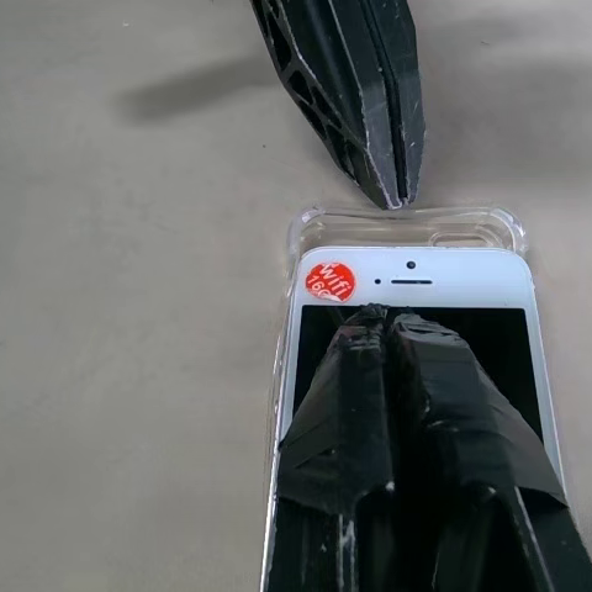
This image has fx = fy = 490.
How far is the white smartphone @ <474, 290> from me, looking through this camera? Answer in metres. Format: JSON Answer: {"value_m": 0.114}
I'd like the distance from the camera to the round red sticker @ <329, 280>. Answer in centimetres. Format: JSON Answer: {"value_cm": 11.4}
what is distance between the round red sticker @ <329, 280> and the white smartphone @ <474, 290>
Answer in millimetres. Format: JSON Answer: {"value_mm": 34}
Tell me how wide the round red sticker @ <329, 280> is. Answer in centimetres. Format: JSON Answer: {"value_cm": 1.1}
